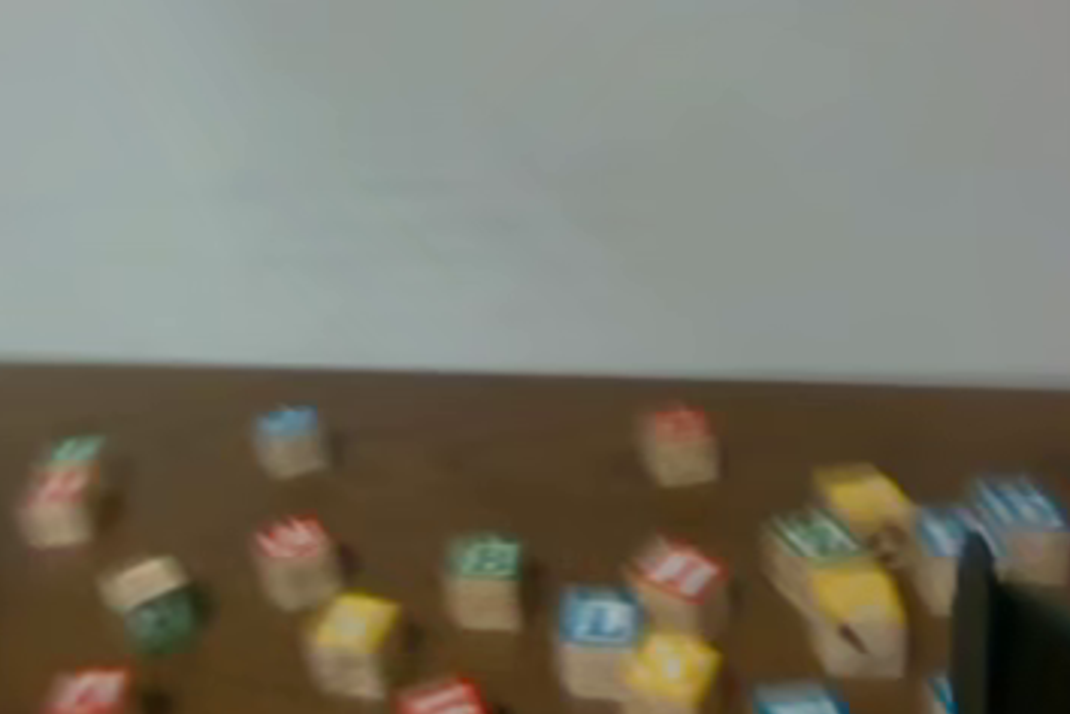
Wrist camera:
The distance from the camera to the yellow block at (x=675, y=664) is 37.0 centimetres.
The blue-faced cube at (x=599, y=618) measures 3.2 centimetres across.
